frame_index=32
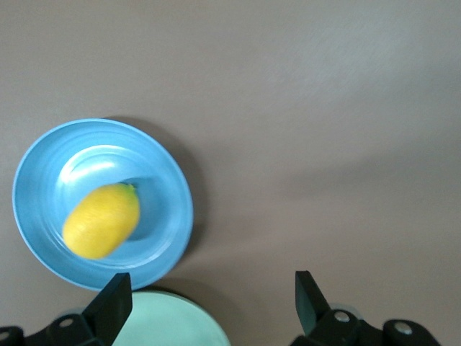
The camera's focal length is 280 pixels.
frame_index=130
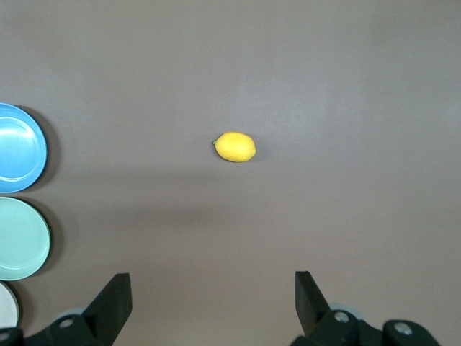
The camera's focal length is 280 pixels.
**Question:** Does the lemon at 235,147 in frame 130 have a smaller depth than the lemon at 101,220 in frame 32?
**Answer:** no

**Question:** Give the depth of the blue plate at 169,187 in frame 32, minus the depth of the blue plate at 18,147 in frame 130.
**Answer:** -316 millimeters

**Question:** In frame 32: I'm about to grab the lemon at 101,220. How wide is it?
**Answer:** 56 millimeters

